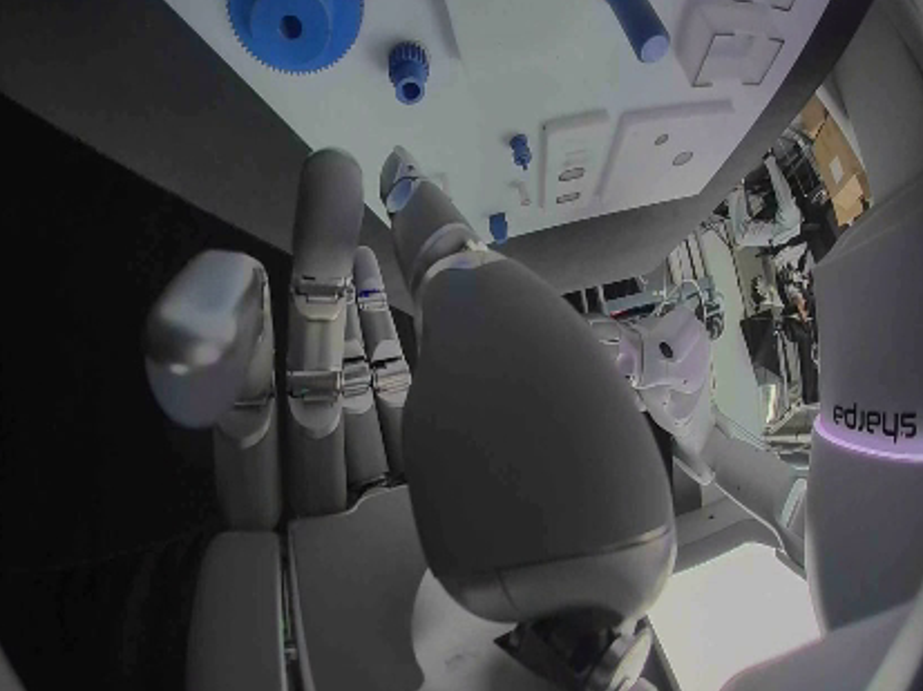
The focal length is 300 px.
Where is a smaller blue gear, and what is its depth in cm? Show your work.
Location: (410, 65)
Opposite edges: (408, 43), (408, 103)
Size in the image = 103 - 43 = 60 px
Real size ~ 2.6 cm
Depth = focal length * real size / size in the image = 300 * 2.6 / 60 = 13.0 cm
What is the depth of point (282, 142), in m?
0.178
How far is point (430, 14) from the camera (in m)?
0.119
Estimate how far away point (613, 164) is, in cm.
23.1
